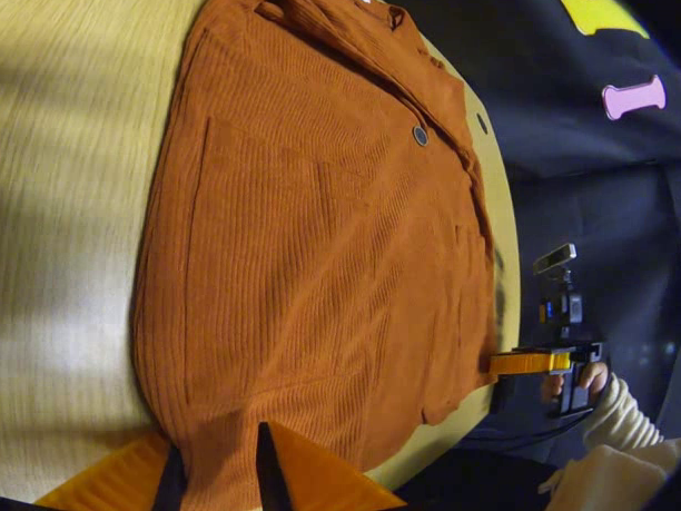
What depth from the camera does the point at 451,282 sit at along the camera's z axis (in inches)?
13.20

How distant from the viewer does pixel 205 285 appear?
0.12 meters

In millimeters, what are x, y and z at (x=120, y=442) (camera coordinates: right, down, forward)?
(-76, 79, 95)

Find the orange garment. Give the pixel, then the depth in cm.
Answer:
(315,235), 17.0 cm

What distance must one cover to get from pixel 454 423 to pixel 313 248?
1.313ft

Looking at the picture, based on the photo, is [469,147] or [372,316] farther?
[469,147]

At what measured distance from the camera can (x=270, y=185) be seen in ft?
0.50

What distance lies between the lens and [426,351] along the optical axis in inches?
11.38

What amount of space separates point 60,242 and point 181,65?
0.339ft

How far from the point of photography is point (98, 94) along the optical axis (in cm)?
9.9

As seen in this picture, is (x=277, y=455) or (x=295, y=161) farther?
(x=295, y=161)

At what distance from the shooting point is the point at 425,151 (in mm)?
315

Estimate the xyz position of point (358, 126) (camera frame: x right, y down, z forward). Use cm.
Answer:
(1.7, -9.5, 22.2)

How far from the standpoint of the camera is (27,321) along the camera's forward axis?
3.01 inches

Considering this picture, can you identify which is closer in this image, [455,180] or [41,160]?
[41,160]

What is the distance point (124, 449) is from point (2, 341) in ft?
0.20

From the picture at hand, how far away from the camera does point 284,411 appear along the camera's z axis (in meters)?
0.15

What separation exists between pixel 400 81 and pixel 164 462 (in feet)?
1.07
